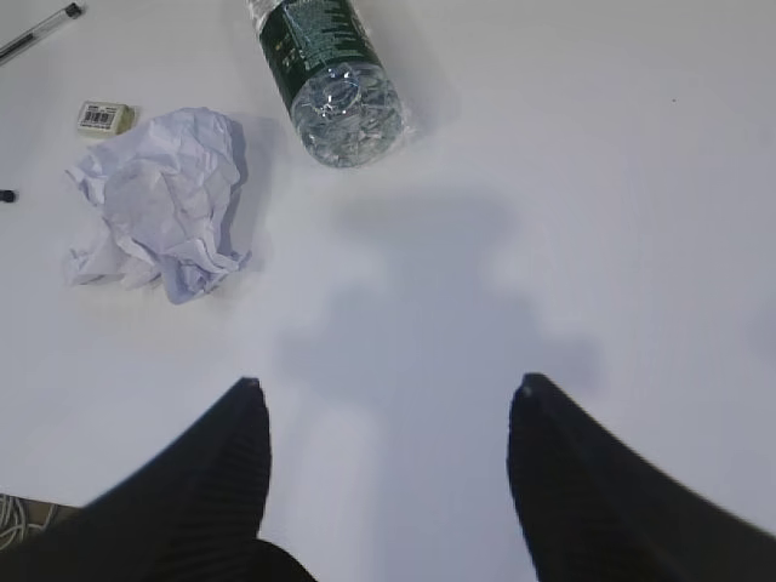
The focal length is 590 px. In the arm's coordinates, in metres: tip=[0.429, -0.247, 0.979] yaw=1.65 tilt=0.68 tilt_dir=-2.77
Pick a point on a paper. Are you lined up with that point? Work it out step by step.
Paper: at (164, 200)
Where the gripper would land, going straight down: (463, 396)
Offset right in the picture ≈ -0.151 m
Offset up in the picture ≈ 0.105 m
Picture right, in the arm's axes = (cos(yaw), sin(yaw)) = (cos(1.65), sin(1.65)) = (-0.079, 0.997)
Picture up, in the arm's axes = (-sin(yaw), cos(yaw)) = (-0.997, -0.079)
Move = offset right · picture right + offset up · picture up = -0.151 · (-0.079, 0.997) + 0.105 · (-0.997, -0.079) = (-0.093, -0.159) m
Goal = tip + move = (0.429, -0.247) + (-0.093, -0.159) = (0.336, -0.406) m
Distance to move = √((-0.093)² + (-0.159)²) = 0.184 m
Lined up (within 0.02 m)? 0.184 ≥ 0.02, so no
